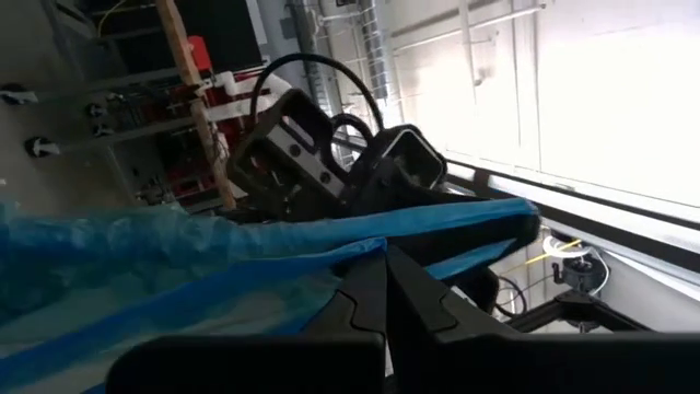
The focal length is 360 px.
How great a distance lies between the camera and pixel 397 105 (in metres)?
4.088

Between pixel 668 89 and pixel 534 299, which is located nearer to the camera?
pixel 668 89

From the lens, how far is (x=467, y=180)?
210.3cm

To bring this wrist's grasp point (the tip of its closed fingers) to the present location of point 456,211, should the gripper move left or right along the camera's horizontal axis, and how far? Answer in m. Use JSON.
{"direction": "right", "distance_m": 0.030}

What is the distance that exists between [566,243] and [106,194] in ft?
11.399

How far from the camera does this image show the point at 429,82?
354.0cm

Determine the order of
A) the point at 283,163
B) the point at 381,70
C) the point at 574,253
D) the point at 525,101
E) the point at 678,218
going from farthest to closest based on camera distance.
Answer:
the point at 381,70 → the point at 525,101 → the point at 574,253 → the point at 678,218 → the point at 283,163

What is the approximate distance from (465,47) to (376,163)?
309.3 centimetres

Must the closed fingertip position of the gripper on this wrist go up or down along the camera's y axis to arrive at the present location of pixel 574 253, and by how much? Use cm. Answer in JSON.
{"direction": "down", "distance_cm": 32.1}

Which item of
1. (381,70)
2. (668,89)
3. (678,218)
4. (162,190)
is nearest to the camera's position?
(678,218)

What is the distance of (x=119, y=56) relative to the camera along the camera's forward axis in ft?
10.047

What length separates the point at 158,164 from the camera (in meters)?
3.260

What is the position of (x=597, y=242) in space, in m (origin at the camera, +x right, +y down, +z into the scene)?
(0.965, 0.166, 1.377)

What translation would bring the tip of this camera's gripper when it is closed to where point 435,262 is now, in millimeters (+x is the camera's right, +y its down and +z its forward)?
(23, 5, 30)

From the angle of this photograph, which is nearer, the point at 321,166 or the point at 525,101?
the point at 321,166

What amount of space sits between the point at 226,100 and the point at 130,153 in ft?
3.148

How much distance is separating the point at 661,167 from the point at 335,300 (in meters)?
2.478

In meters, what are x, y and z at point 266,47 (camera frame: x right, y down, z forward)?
(-1.156, -2.053, 4.743)

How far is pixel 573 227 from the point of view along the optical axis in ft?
4.780

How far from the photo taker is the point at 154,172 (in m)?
3.121

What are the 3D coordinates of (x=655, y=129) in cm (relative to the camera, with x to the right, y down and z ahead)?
(161.8, -37.5, 186.5)

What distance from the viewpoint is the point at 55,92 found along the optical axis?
226.5 centimetres

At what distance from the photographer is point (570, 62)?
2.191 meters

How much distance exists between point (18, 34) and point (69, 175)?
3.091 feet

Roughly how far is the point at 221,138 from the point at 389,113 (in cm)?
215.5

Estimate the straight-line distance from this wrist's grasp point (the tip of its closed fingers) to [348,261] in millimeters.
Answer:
11
